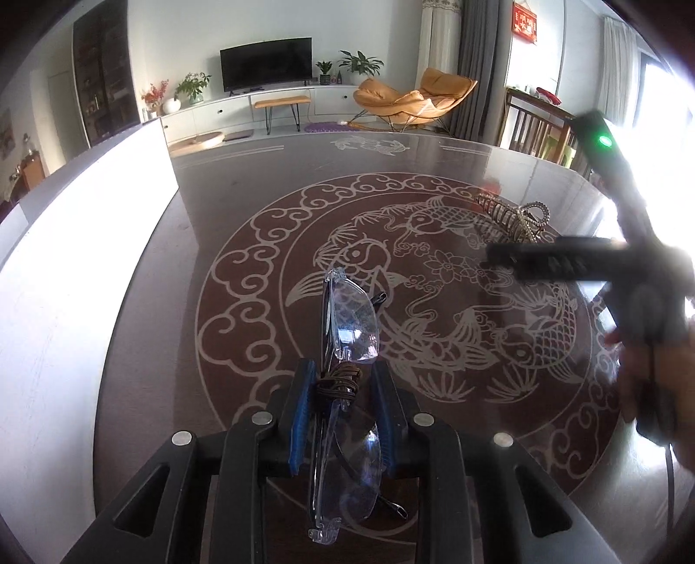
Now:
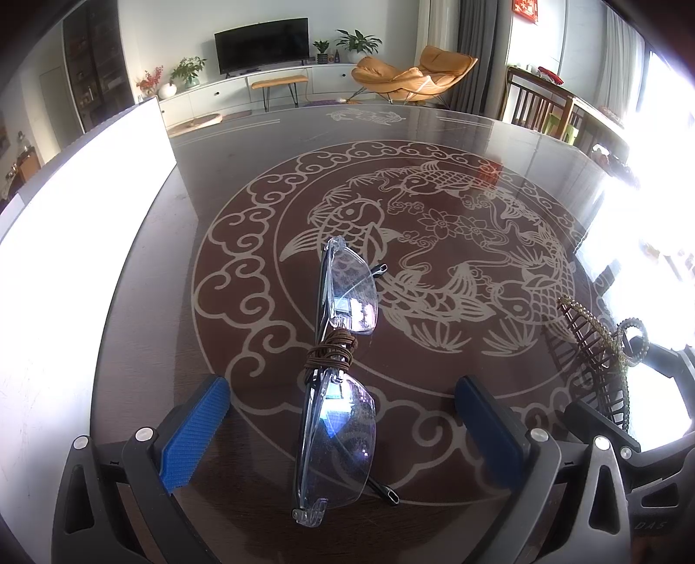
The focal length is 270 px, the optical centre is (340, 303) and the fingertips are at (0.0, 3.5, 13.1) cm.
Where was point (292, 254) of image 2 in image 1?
[298, 299]
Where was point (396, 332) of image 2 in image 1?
[403, 384]
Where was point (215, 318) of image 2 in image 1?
[220, 364]
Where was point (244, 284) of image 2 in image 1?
[249, 329]
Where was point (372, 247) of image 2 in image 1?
[378, 293]
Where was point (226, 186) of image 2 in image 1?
[230, 218]
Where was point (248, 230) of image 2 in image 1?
[252, 270]
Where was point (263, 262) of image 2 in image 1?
[269, 306]
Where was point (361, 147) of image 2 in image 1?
[366, 180]
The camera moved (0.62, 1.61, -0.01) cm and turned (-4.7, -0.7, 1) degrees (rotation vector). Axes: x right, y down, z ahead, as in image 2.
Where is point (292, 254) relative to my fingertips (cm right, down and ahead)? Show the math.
Same point in image 1: (298, 299)
Lens distortion: small
Without the rotation = (298, 299) rotated by (4.7, 0.7, -1) degrees = (301, 278)
Shift in y = 278 − 254 = 24 px
Pixels from centre = 278 − 303 = -25 px
Depth = (focal length × move down − pixels from centre × move ahead) / shift = (270 × 1.61 − (-25) × (-0.01)) / 24 = (434.7 − 0.25) / 24 = 434.45 / 24 = 18.1 cm
Right of the camera = (x − centre x) × depth / focal length = (292 − 340) × 18.1 / 270 = -3.2 cm
Down from the camera = (y − centre y) × depth / focal length = (254 − 303) × 18.1 / 270 = -3.3 cm
Offset = (right, down, depth) − fingertips = (-3.2, -3.3, 18.1) − (0.0, 3.5, 13.1) = (-3.2, -6.8, 5.0) cm
If I closed now, would that point be between the fingertips? no
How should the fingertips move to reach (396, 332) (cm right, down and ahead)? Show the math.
Same point in image 1: (403, 384)
Lens distortion: too large to triangulate
Depth ≈ 14.3 cm
Right of the camera = (x − centre x) × depth / focal length = (396 − 340) × 14.3 / 270 = 3.0 cm
Down from the camera = (y − centre y) × depth / focal length = (332 − 303) × 14.3 / 270 = 1.5 cm
Offset = (right, down, depth) − fingertips = (3.0, 1.5, 14.3) − (0.0, 3.5, 13.1) = (3.0, -2.0, 1.2) cm
If I closed now, would that point be between the fingertips? no
